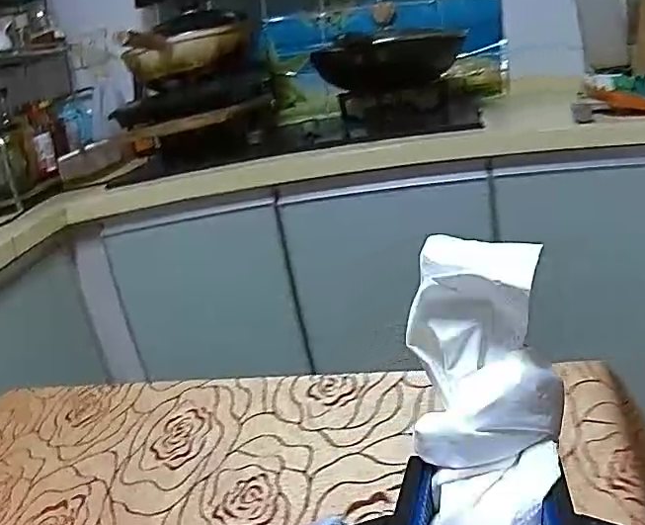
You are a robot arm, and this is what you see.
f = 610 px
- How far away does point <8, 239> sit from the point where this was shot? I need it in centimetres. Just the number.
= 95.5
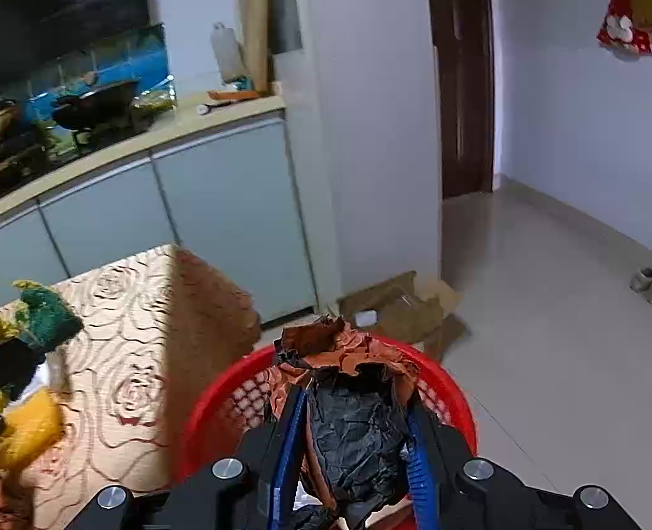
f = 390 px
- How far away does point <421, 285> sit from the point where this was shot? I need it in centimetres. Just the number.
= 110.1
